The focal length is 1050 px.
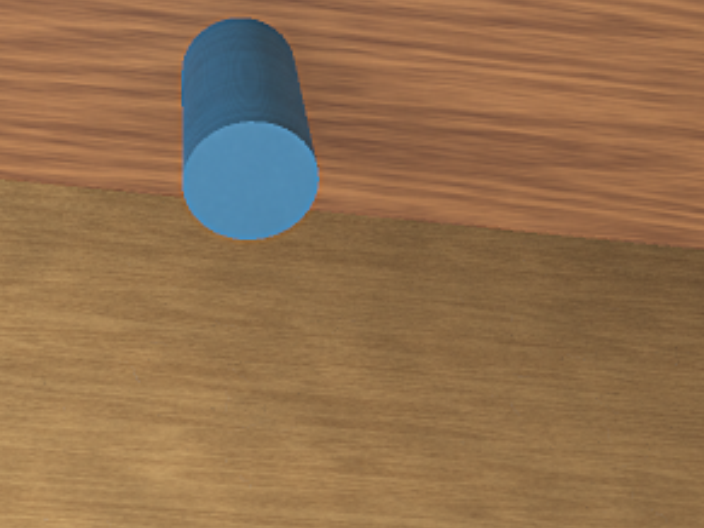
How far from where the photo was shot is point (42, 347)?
0.638 m

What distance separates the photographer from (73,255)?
72.6 cm

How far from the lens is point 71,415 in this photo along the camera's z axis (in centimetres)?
59.5

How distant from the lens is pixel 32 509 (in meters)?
0.532

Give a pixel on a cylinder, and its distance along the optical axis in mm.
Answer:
(245,132), 229 mm

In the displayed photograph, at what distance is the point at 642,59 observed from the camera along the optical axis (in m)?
0.301

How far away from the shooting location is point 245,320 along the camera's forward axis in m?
0.707
